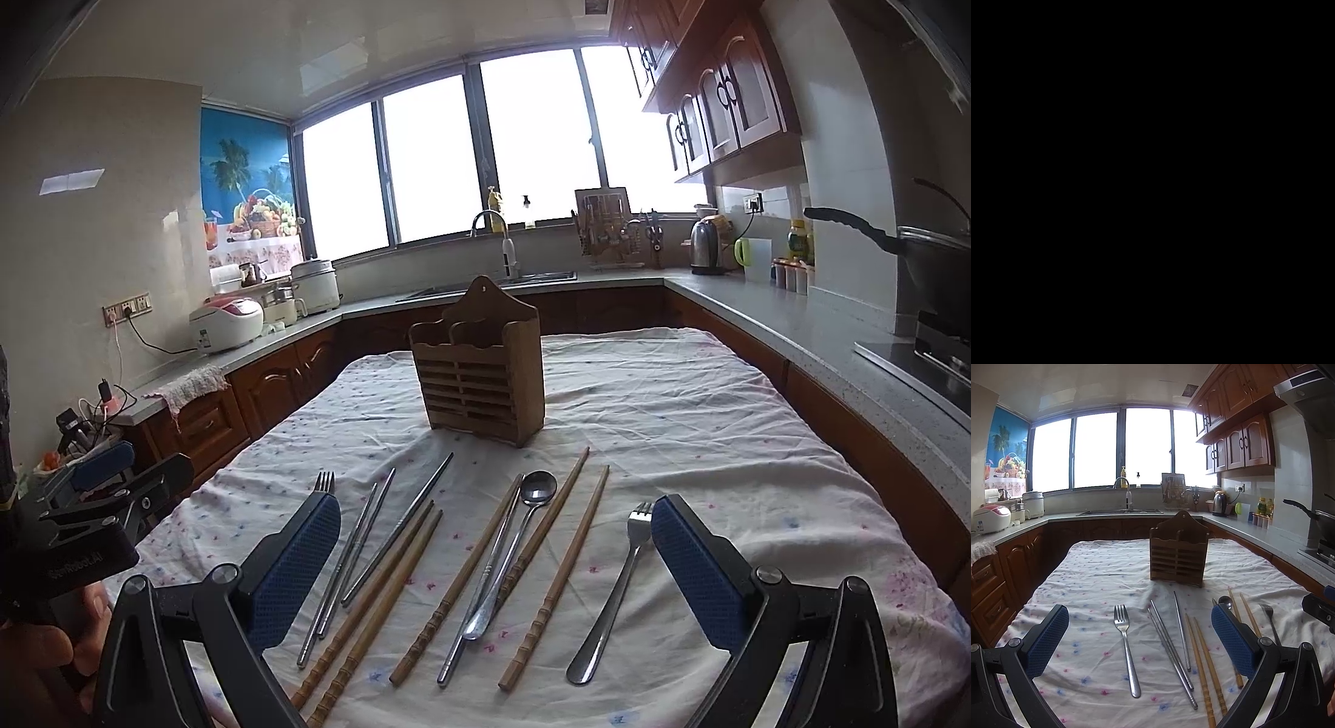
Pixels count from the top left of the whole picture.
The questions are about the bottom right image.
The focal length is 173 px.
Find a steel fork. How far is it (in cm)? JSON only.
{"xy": [1127, 650], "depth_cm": 24.1}
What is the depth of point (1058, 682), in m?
0.170
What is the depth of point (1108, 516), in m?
1.435
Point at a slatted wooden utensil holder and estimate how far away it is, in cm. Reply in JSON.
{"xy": [1179, 551], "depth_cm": 41.9}
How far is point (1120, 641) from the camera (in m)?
0.260
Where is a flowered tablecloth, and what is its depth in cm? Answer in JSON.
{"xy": [1096, 576], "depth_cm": 47.8}
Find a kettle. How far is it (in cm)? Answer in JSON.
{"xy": [1219, 502], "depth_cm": 146.7}
